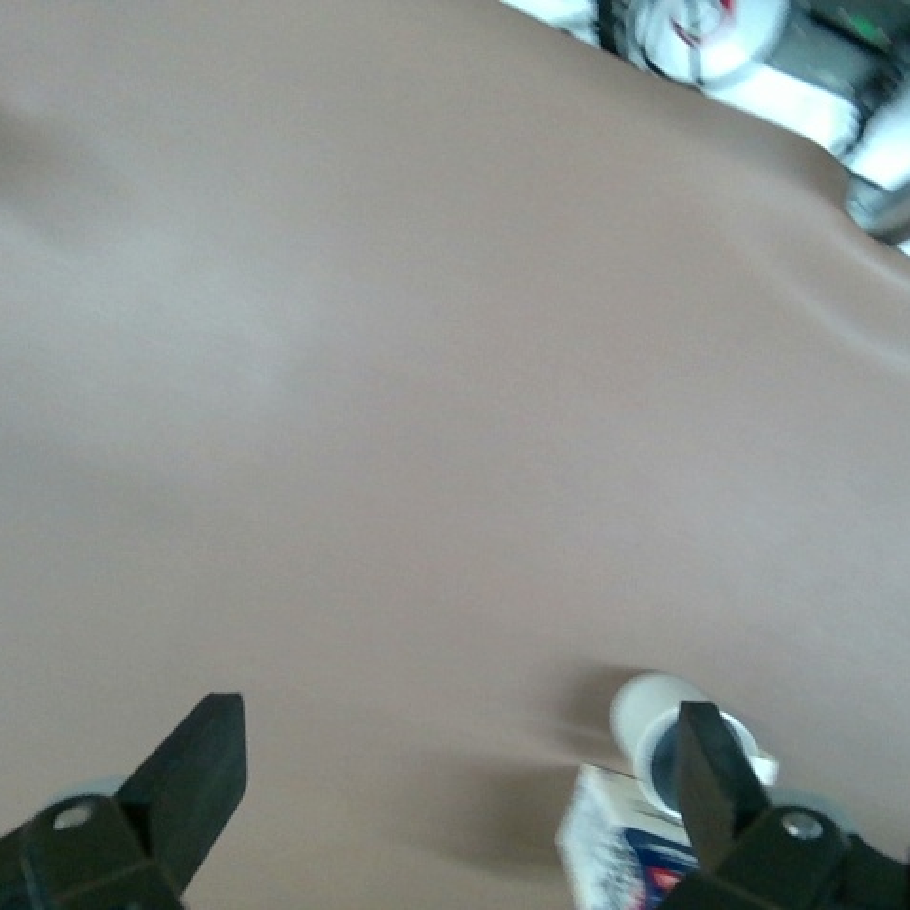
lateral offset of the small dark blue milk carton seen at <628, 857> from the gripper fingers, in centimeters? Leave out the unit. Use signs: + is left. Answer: -9.0
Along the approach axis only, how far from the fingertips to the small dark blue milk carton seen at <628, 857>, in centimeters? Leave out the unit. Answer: 30.3
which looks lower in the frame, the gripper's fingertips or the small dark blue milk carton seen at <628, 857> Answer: the small dark blue milk carton seen at <628, 857>
